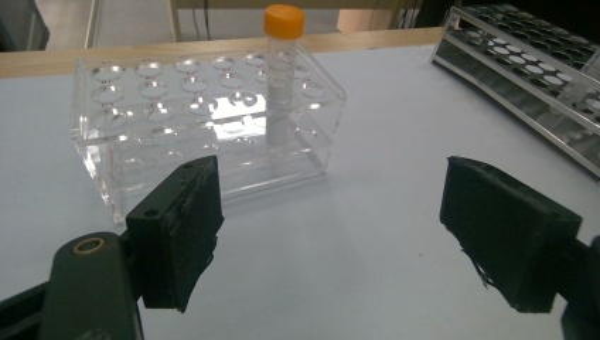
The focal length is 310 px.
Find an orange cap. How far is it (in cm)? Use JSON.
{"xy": [283, 16], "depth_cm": 15.4}
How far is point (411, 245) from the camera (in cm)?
21.3
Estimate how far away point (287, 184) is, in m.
0.238
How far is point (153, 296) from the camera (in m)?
0.068
